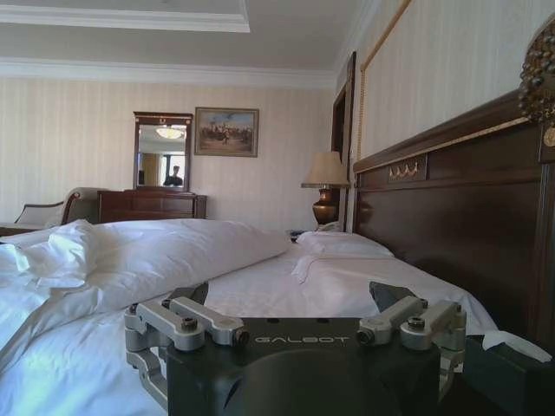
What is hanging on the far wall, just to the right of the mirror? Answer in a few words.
A framed painting

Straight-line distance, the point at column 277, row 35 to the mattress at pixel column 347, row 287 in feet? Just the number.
10.0

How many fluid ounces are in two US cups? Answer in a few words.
16 fluid ounces

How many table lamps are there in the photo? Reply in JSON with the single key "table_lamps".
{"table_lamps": 1}

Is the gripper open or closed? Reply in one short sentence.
The gripper is open.

